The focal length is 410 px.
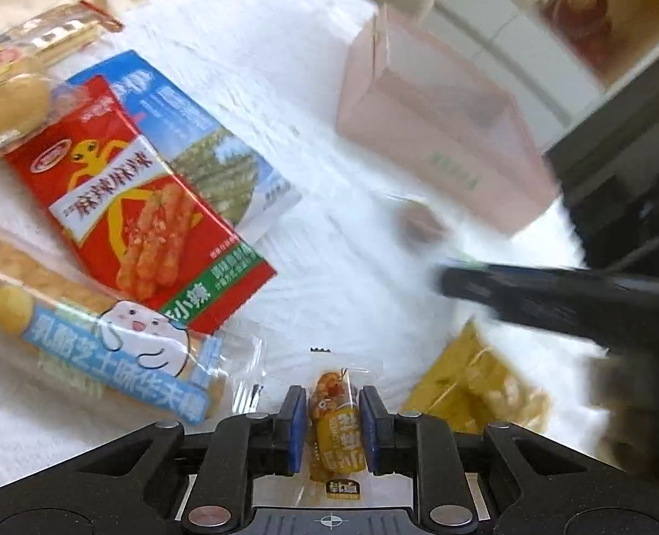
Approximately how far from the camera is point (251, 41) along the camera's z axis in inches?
12.21

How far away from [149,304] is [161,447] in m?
0.079

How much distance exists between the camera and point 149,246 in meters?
0.150

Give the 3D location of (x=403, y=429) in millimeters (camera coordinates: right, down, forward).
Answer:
(19, 42, 100)

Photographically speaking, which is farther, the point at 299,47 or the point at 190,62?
the point at 299,47

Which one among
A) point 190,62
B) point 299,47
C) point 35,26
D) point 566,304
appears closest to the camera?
point 566,304

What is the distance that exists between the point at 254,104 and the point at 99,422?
21.8 cm

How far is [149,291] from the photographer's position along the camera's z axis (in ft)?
0.478

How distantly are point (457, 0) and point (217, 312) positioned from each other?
130.7cm

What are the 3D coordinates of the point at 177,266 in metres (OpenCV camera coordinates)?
(-0.059, -0.001, 0.152)

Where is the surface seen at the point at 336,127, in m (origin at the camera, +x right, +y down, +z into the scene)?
(0.005, -0.105, 0.295)

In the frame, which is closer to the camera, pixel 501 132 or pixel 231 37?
pixel 231 37

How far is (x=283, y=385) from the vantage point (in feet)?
0.554

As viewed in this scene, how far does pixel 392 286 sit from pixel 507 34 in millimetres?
1252

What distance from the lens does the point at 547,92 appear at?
1.170 m

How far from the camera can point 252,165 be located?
195 millimetres

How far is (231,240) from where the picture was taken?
0.164 m

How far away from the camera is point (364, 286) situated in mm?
225

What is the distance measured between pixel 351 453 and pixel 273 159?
0.178 meters

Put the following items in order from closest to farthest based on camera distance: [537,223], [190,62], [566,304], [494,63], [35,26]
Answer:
[566,304] < [35,26] < [190,62] < [537,223] < [494,63]

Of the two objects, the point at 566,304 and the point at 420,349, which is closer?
the point at 566,304

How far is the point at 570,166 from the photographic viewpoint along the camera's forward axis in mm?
2742

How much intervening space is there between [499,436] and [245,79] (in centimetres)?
27.6
